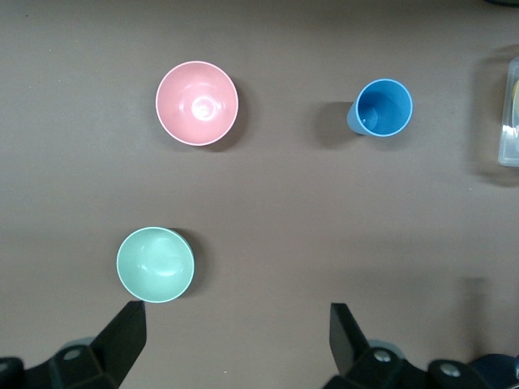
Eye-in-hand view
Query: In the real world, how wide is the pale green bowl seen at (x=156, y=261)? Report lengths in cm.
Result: 13.2 cm
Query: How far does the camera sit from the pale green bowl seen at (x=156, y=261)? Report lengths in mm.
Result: 581 mm
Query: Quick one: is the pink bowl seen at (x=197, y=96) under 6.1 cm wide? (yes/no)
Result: No
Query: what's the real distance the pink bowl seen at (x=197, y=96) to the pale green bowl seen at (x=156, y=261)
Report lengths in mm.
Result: 309 mm
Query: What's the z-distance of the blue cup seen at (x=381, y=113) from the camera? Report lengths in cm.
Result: 53.9 cm
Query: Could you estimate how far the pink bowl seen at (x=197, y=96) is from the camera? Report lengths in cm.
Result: 54.9 cm
